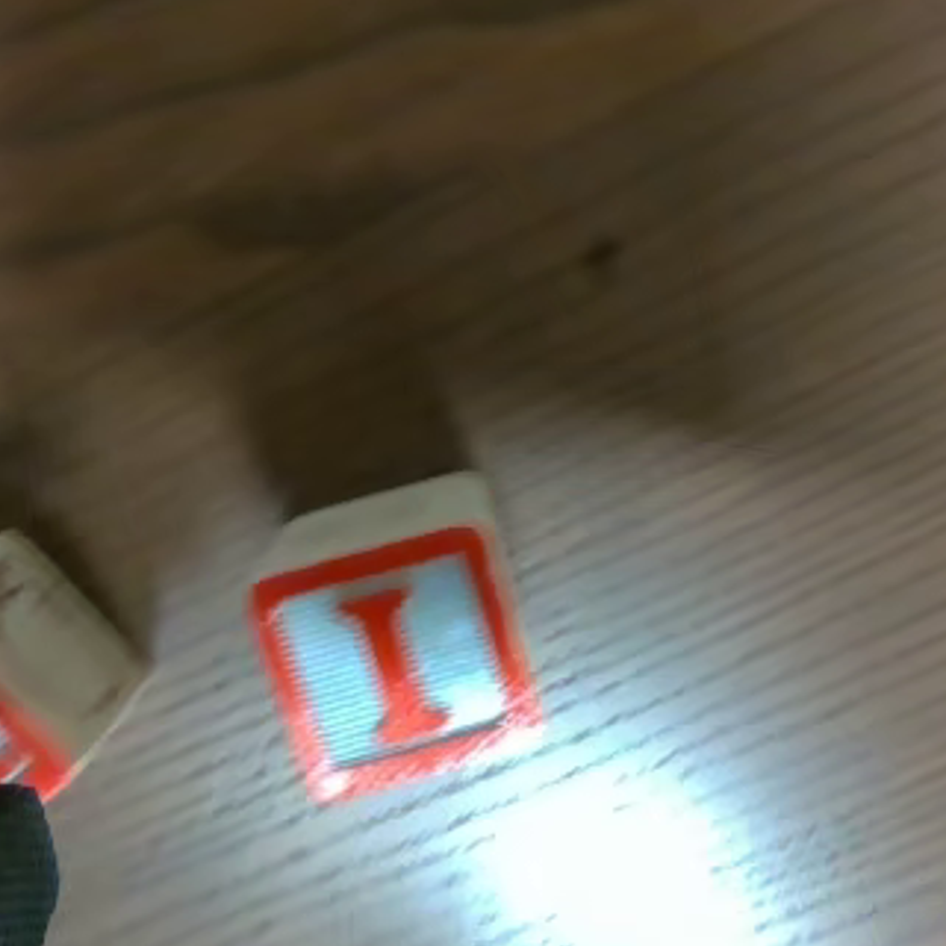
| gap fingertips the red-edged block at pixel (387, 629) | 0.03 m |
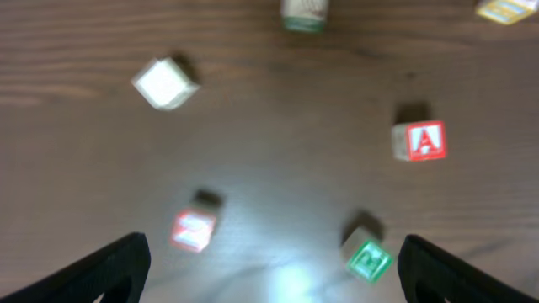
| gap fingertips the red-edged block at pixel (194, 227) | 0.16 m |
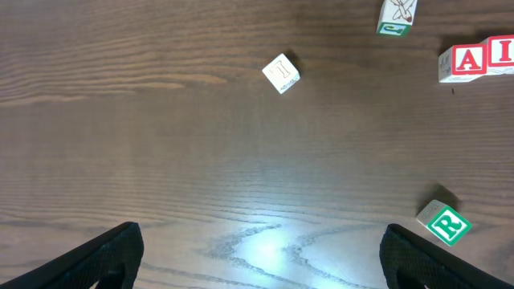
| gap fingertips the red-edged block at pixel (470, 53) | 0.28 m |
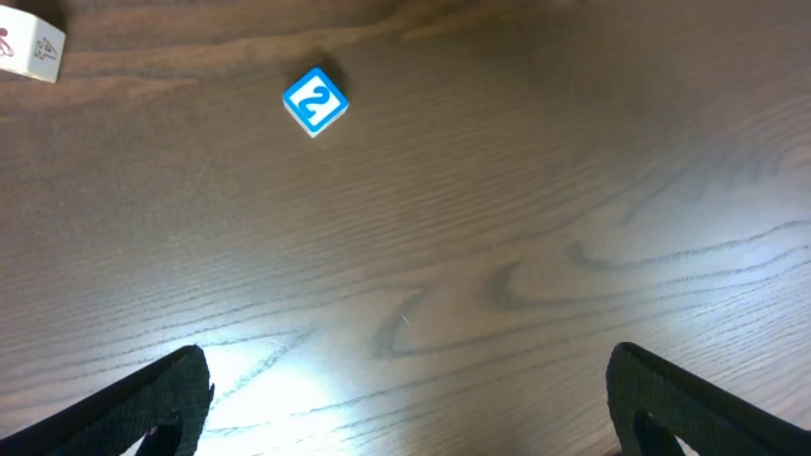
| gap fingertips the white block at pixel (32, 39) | 0.27 m |
